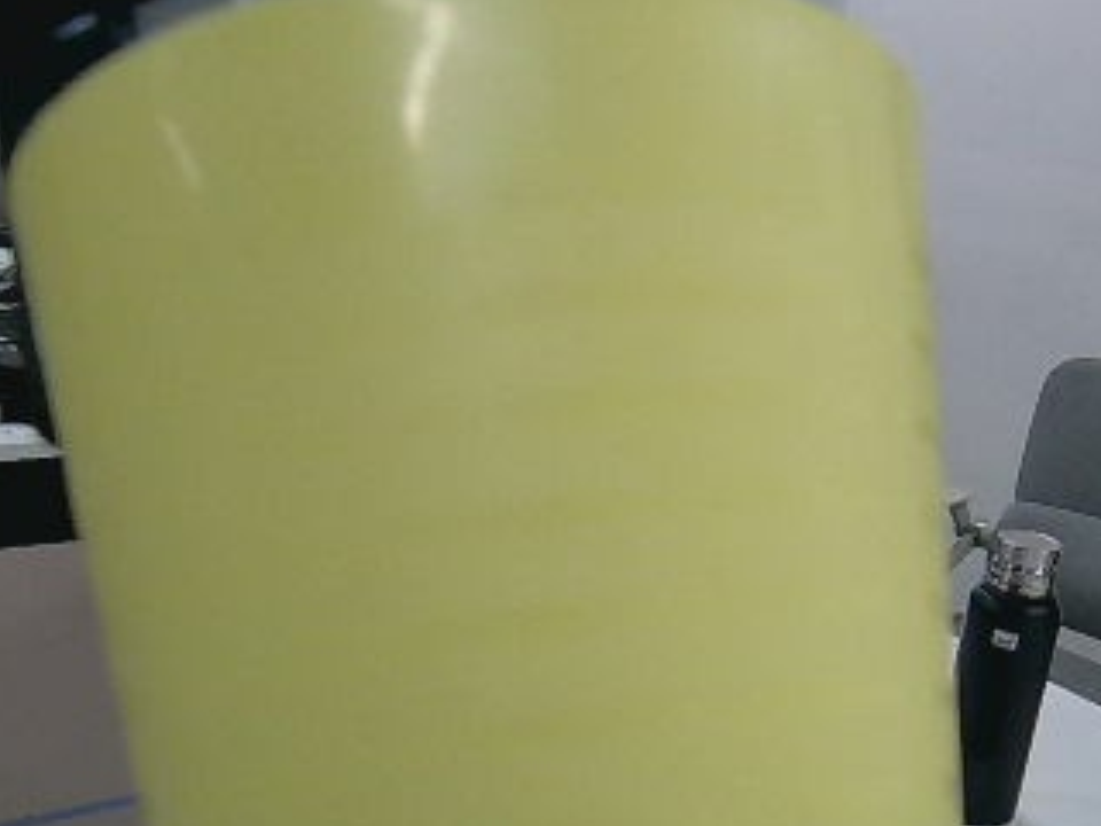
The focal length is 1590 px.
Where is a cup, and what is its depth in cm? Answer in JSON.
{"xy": [483, 297], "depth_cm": 10.9}
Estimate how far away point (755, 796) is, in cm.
11.6
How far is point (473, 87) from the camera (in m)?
0.109
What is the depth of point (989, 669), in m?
1.199
